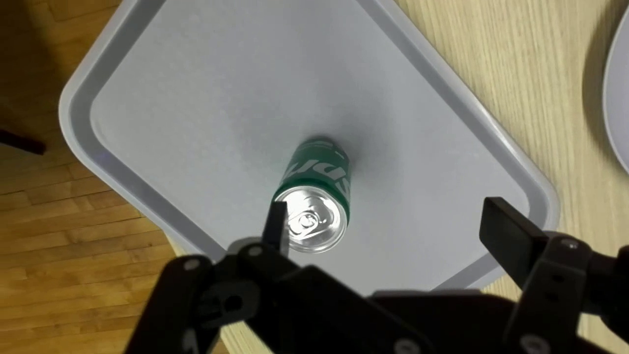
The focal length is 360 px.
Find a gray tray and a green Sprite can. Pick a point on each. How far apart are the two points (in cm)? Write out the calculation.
Gray tray: at (217, 79), depth: about 32.3 cm
Green Sprite can: at (313, 190), depth: about 23.8 cm
Gap across the image: about 12.9 cm
Depth gap = 32.3 - 23.8 = 8.5 cm
Total distance = sqrt(gap across the image^2 + depth gap^2) = sqrt(12.9^2 + 8.5^2) = 15.4 cm
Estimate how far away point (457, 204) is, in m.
0.345
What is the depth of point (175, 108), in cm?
33.6
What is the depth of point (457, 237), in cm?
35.8
